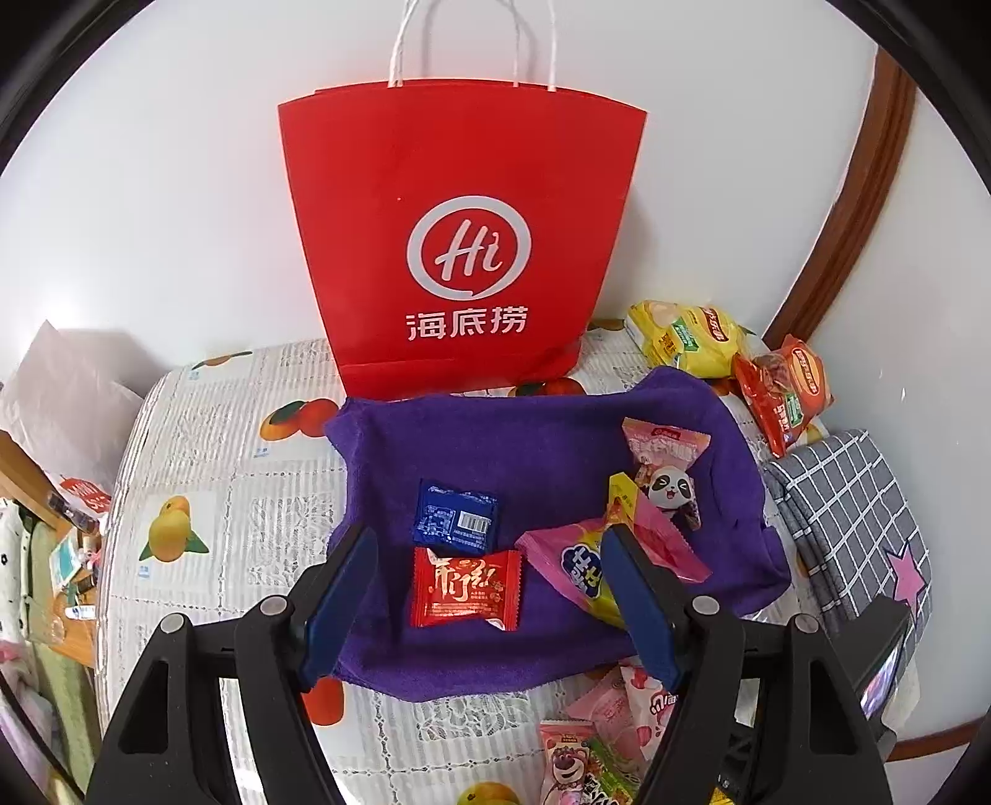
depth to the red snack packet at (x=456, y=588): 23.1 cm.
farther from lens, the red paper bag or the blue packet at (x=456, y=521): The blue packet.
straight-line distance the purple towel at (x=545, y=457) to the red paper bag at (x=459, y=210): 20.3 cm.
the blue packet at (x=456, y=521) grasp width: 5.8 cm.
